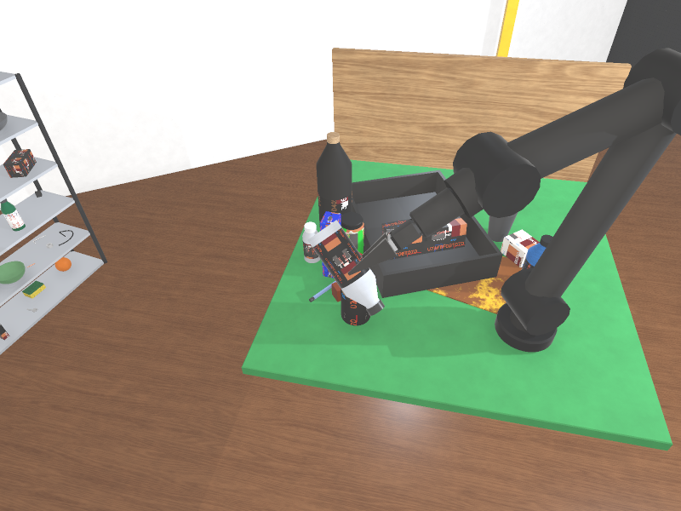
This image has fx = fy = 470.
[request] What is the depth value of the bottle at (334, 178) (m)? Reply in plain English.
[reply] From the lens, the bottle at (334, 178) is about 1.14 meters away.
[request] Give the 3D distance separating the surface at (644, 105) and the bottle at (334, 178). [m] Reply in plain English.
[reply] The Euclidean distance from the surface at (644, 105) to the bottle at (334, 178) measures 0.64 meters.
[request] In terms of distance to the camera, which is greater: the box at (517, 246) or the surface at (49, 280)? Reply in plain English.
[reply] Of the box at (517, 246) and the surface at (49, 280), the one sitting further away is the surface at (49, 280).
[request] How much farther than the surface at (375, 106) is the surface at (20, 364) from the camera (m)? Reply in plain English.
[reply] The depth of the surface at (20, 364) exceeds that of the surface at (375, 106) by 0.60 meters.
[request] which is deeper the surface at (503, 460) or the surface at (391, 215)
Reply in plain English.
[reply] Between the surface at (503, 460) and the surface at (391, 215), the one lying at greater depth is the surface at (503, 460).
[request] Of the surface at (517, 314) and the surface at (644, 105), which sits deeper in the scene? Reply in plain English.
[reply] Given the surface at (517, 314) and the surface at (644, 105), the farther one from the lens is the surface at (517, 314).
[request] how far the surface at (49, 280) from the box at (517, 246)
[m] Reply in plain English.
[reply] Going straight from the surface at (49, 280) to the box at (517, 246) covers 2.42 meters.
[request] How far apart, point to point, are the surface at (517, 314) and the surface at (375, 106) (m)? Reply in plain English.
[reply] Taking depth into account, the surface at (517, 314) and the surface at (375, 106) are 0.87 meters apart.
